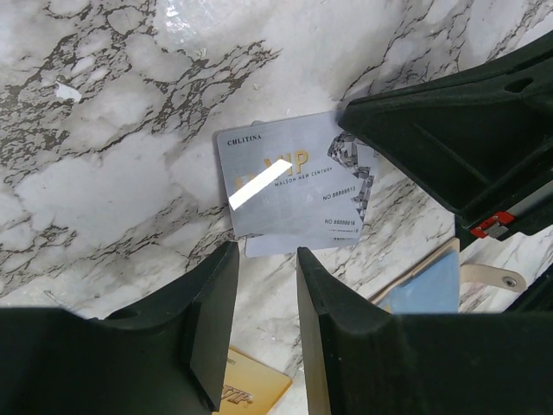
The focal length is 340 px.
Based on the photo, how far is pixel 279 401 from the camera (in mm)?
251

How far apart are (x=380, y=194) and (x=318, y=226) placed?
0.178ft

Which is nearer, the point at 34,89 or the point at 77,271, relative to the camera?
the point at 34,89

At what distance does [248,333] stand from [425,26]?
0.710ft

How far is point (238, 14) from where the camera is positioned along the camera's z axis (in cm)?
14.7

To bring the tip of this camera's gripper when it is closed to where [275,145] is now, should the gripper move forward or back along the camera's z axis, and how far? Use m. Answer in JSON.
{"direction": "forward", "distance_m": 0.027}

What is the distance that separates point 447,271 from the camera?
0.937ft

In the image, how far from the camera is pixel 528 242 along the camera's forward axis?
372mm

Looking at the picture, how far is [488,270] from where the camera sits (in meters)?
0.304

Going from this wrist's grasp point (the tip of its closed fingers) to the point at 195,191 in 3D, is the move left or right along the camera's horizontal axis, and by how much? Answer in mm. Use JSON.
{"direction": "left", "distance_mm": 34}

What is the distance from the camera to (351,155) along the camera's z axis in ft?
0.672

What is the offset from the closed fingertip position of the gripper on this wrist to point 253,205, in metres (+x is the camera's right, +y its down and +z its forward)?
(-0.007, -0.022, 0.033)

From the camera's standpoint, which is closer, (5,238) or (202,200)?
(5,238)

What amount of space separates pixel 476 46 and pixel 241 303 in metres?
0.231

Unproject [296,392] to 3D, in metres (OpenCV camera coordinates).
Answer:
(0.014, 0.139, 0.257)

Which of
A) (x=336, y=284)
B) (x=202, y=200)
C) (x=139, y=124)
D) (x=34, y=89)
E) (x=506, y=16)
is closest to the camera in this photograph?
(x=336, y=284)

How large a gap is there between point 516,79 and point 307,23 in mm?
95

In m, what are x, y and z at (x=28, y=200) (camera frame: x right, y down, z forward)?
(-0.099, -0.005, 0.132)

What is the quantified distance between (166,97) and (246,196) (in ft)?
0.204

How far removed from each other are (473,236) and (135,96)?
29.9cm

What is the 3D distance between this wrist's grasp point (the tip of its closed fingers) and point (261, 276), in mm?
57

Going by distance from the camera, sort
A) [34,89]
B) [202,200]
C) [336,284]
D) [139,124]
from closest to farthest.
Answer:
[336,284] < [34,89] < [139,124] < [202,200]

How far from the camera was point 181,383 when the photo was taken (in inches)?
2.58

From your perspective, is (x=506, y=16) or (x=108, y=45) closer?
(x=108, y=45)

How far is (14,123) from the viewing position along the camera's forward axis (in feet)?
0.401

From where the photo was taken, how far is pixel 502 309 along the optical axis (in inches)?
15.74

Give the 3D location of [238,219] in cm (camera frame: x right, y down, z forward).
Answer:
(-2.1, 0.4, 18.1)
